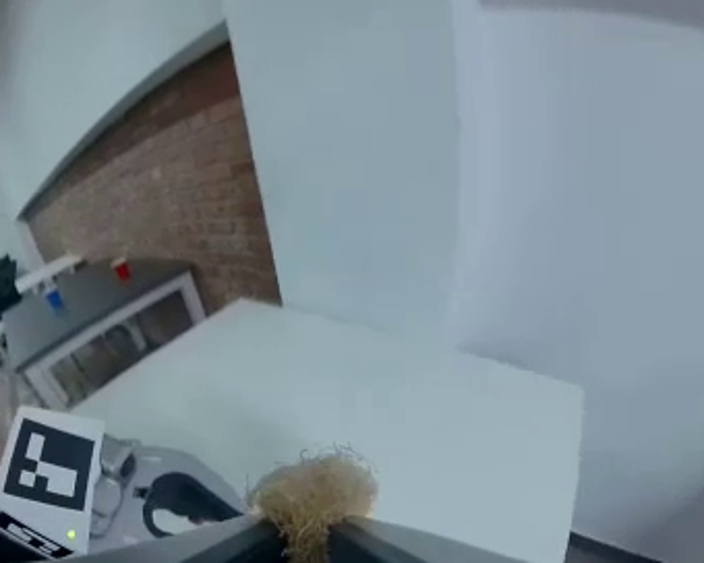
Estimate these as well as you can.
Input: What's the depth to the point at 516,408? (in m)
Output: 0.41 m, roughly.
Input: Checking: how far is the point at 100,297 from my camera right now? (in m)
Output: It's about 1.02 m away.
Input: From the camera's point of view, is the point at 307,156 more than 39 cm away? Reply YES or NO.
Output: YES
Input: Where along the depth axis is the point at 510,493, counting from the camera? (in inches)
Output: Depth: 11 in.
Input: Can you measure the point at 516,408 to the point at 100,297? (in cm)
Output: It comes to 139 cm.
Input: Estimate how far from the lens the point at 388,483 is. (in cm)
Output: About 32 cm from the camera.
